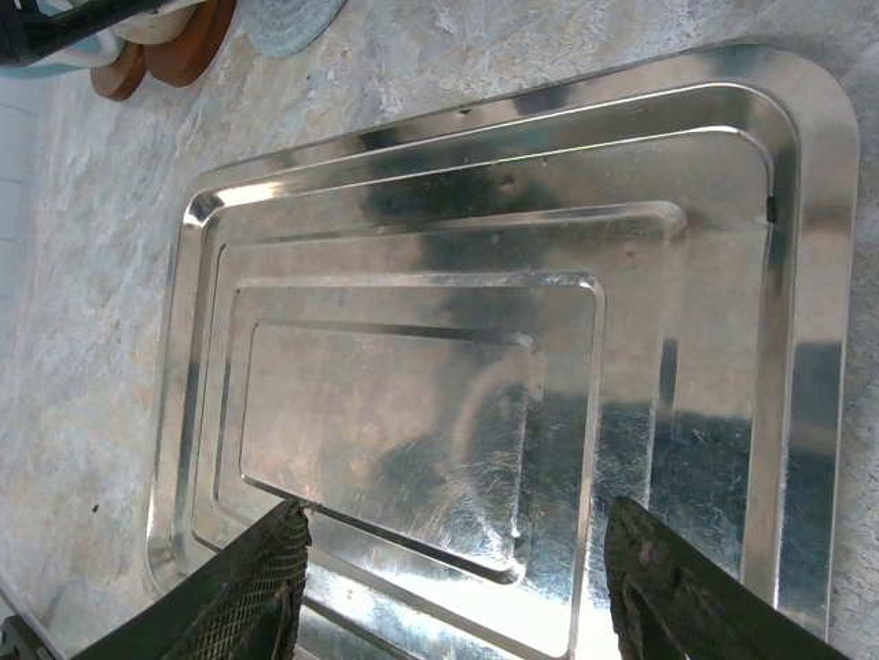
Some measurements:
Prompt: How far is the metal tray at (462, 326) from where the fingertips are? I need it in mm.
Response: ~121 millimeters

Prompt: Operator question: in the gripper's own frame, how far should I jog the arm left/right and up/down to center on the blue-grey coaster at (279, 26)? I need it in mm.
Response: Left by 97 millimeters and up by 95 millimeters

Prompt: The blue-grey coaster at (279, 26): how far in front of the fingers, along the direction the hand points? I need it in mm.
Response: ~268 millimeters

